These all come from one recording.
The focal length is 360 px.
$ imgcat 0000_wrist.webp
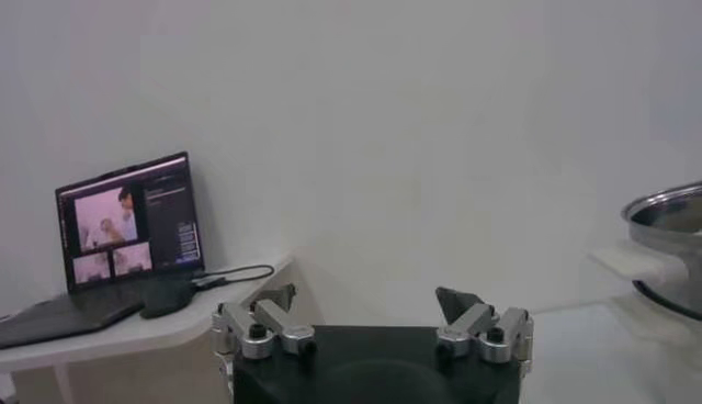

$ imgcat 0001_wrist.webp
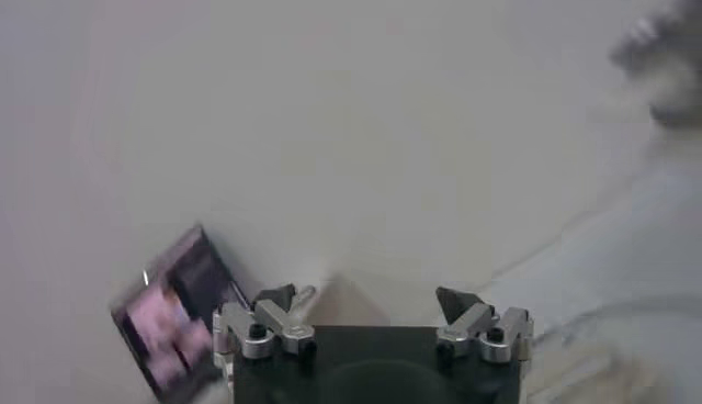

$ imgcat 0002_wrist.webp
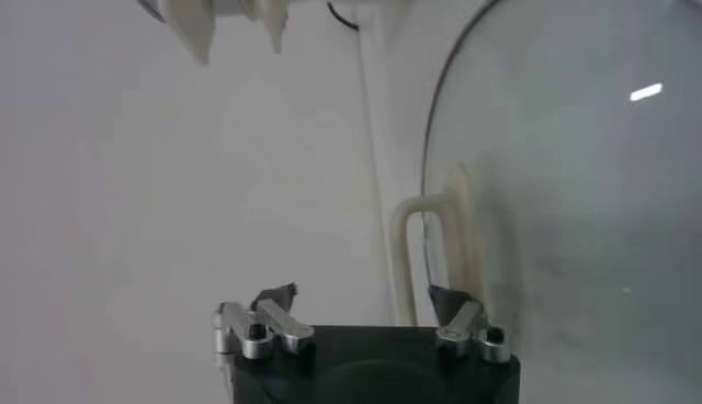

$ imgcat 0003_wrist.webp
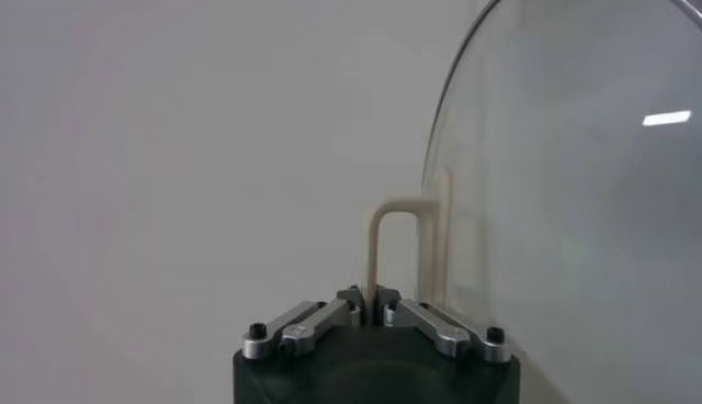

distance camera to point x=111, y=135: 62 centimetres
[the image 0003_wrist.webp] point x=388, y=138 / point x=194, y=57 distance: 36 centimetres
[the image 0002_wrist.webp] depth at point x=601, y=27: 16 centimetres
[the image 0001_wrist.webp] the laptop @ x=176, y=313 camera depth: 81 centimetres
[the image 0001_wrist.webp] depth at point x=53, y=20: 84 centimetres
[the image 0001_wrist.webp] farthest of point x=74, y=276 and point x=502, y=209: Point x=74, y=276
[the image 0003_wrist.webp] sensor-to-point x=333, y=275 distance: 62 centimetres
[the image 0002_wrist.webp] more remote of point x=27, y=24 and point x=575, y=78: Point x=27, y=24
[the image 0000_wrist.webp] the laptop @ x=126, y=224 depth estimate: 78 centimetres
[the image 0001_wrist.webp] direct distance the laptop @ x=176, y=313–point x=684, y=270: 87 centimetres
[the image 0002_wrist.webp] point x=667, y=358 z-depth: 15 centimetres
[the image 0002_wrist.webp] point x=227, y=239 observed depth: 57 centimetres
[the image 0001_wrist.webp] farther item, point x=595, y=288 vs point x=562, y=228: Point x=562, y=228
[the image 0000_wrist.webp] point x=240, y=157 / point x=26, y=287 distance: 65 centimetres
